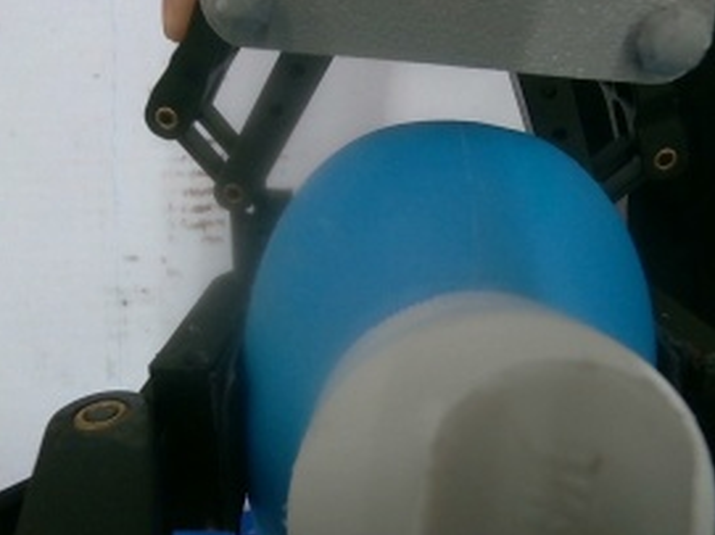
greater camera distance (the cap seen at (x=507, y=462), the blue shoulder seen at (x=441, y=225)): blue shoulder
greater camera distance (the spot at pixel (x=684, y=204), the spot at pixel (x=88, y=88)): spot at pixel (x=684, y=204)
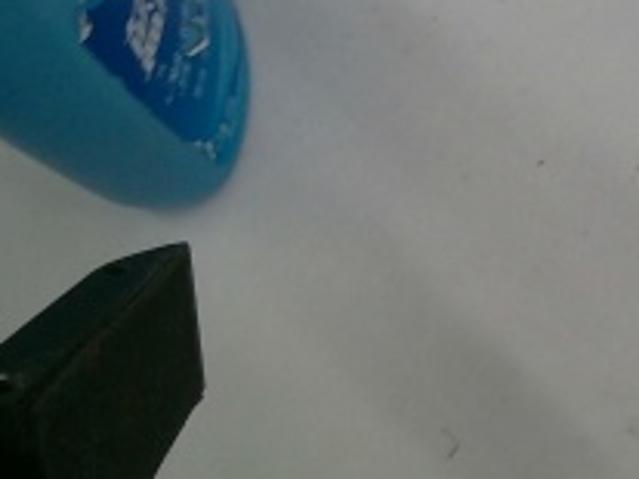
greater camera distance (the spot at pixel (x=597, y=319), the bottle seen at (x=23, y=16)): spot at pixel (x=597, y=319)
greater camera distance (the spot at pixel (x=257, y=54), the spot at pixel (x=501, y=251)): spot at pixel (x=257, y=54)
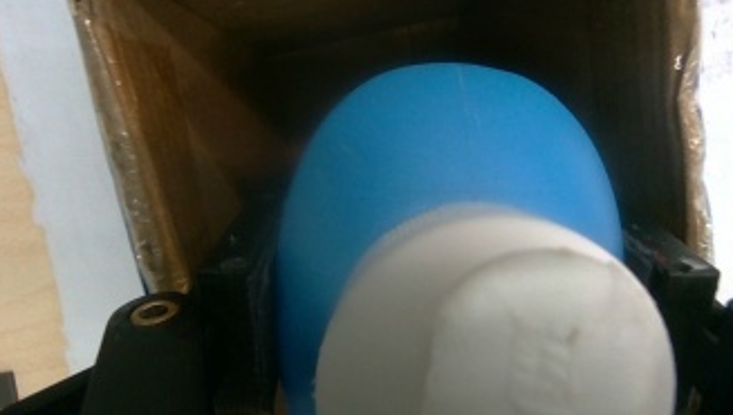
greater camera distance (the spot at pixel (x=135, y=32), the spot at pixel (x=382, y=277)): spot at pixel (x=135, y=32)
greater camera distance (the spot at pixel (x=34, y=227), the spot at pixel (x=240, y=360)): spot at pixel (x=34, y=227)
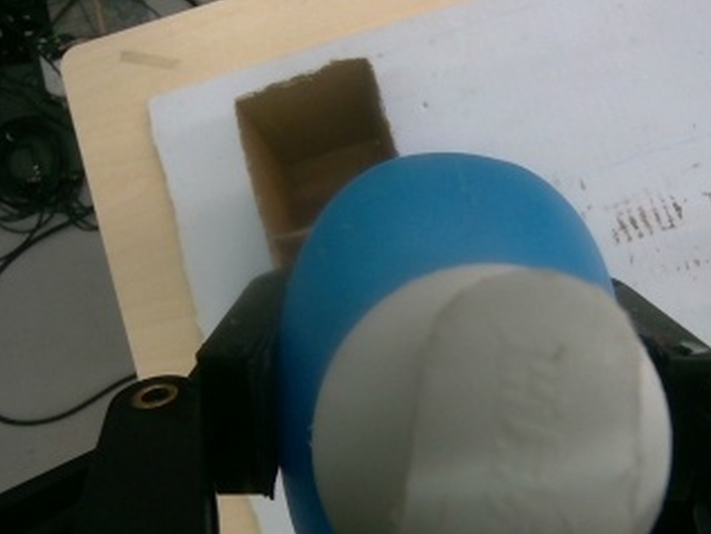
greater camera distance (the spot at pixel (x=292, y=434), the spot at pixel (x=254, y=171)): spot at pixel (x=254, y=171)
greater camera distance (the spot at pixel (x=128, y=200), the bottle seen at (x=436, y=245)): spot at pixel (x=128, y=200)
